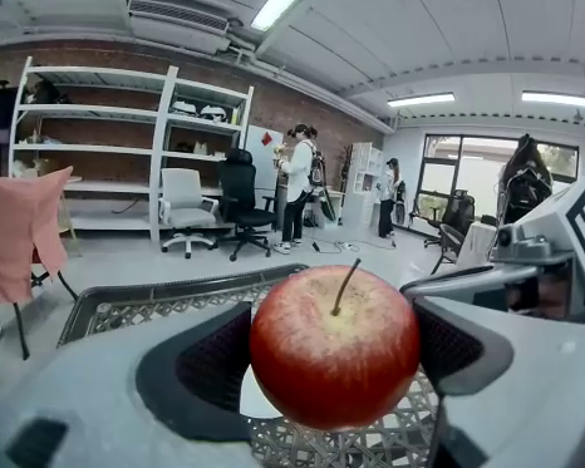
**What's the z-distance of the point at x=446, y=112 from the camera (feet)?**
9.2 feet

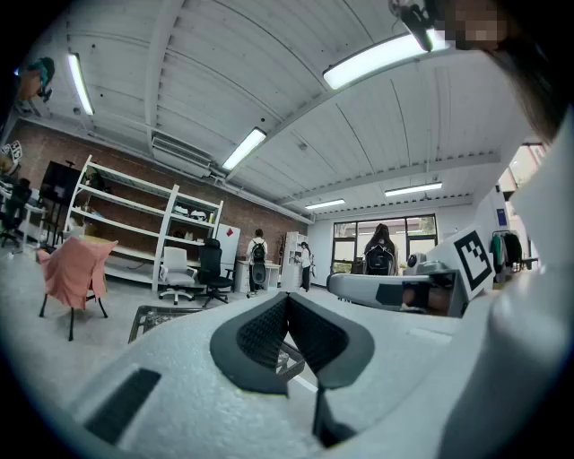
**What's the z-distance of the point at x=217, y=137 from the camera (feet)?**
6.7 feet

